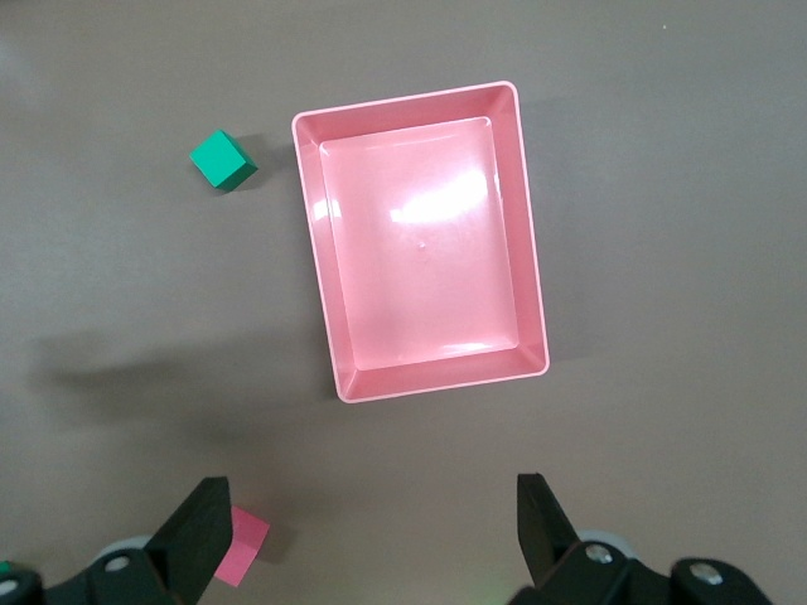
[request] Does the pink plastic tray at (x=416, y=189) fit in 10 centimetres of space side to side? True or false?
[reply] False
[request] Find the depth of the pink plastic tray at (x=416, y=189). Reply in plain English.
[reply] The pink plastic tray at (x=416, y=189) sits 24.2 inches from the camera.
